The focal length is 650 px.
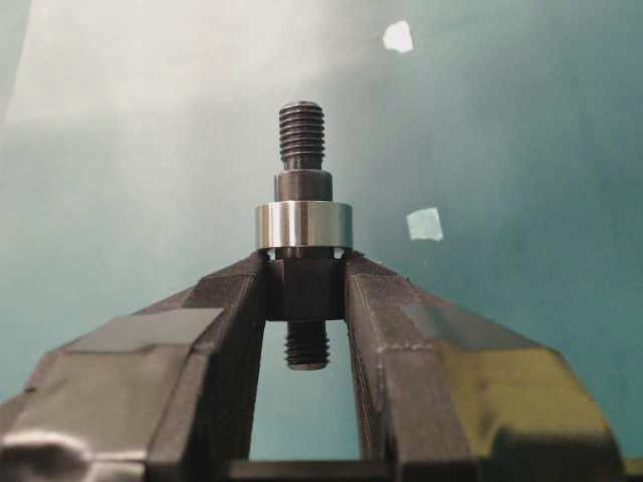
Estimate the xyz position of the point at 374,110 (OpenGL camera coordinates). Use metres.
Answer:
(0.021, 0.051, -0.239)

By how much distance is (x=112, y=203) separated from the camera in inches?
9.83

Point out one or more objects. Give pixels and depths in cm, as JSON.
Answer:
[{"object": "shaft", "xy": [302, 132], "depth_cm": 15.4}, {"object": "washer", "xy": [302, 226], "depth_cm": 14.7}]

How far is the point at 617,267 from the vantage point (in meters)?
0.219

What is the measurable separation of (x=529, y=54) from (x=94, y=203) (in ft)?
0.557

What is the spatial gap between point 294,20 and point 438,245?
0.105 m

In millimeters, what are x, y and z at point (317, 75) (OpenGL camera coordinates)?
(0, 66, -247)

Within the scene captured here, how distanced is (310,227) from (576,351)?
0.123 m

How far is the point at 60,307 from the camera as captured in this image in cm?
24.1

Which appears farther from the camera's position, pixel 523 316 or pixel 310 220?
pixel 523 316

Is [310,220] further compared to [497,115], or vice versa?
[497,115]

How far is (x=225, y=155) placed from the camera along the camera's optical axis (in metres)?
0.247

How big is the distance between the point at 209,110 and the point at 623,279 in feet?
0.529

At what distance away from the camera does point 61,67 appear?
266 mm

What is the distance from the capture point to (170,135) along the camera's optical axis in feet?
0.829

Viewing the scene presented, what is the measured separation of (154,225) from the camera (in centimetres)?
24.5

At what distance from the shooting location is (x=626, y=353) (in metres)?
0.221
